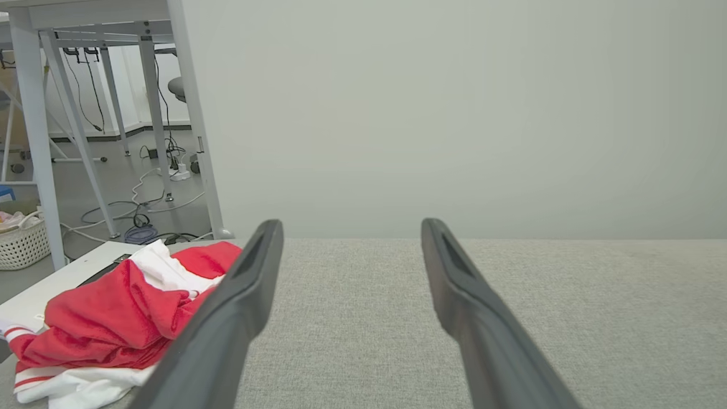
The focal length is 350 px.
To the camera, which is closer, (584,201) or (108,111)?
(584,201)

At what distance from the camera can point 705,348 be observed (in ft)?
1.00

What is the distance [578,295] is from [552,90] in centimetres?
39.9

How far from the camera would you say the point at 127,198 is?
5.335 ft

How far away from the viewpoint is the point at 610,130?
2.130ft

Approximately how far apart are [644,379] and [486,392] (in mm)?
306

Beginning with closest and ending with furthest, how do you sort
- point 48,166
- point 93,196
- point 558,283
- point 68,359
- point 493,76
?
1. point 68,359
2. point 558,283
3. point 493,76
4. point 48,166
5. point 93,196

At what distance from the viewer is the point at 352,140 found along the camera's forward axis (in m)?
0.68

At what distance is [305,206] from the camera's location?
2.440 feet

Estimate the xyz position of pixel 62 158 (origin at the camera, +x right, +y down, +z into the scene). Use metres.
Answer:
(-2.067, -0.316, 2.209)

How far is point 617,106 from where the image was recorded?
0.63m

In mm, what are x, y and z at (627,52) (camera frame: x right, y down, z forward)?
(433, -250, 594)

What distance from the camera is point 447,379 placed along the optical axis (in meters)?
0.28

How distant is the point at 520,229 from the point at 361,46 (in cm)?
47.6

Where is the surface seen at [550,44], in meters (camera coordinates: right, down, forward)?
(0.307, -0.263, 0.595)

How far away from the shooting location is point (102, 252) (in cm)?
82.8

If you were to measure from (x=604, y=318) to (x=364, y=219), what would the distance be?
18.64 inches

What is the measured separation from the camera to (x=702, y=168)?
0.67 m

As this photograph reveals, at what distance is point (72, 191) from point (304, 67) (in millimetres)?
1825

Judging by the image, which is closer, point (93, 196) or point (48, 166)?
point (48, 166)

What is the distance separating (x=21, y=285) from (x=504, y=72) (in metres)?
1.43

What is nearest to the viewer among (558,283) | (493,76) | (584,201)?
(558,283)
